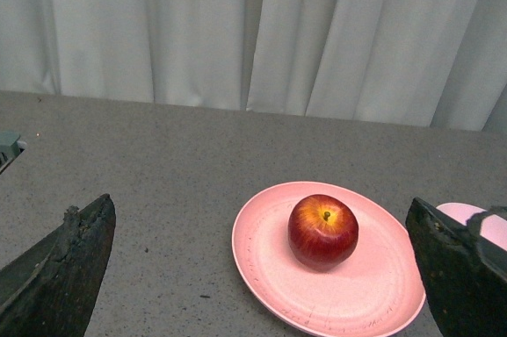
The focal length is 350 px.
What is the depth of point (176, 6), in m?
0.65
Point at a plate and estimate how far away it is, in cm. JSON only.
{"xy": [369, 297], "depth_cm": 38.9}
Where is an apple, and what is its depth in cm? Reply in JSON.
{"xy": [322, 222], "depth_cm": 38.5}
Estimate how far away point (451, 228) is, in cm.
8.3
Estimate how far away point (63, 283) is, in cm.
7.3
